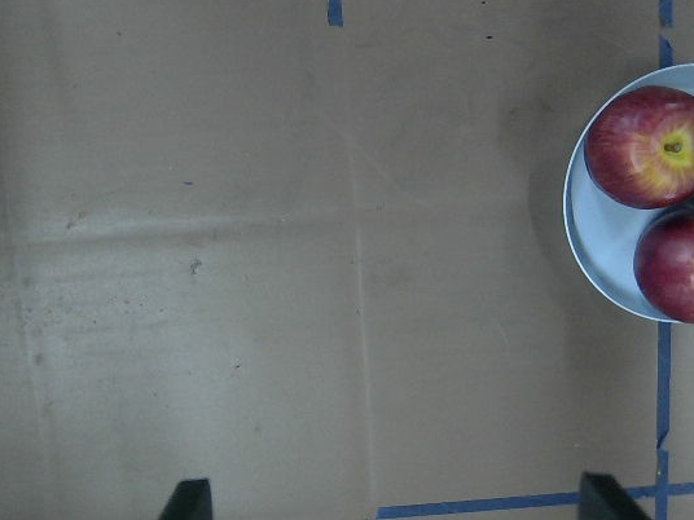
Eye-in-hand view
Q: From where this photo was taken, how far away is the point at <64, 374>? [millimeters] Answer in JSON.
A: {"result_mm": 452}
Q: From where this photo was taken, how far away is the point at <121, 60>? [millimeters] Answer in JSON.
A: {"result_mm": 425}
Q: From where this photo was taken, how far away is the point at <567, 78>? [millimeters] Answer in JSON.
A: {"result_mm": 432}
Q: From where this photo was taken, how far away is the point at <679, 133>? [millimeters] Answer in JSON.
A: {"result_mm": 370}
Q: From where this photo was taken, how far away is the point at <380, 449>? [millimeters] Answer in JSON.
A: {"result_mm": 464}
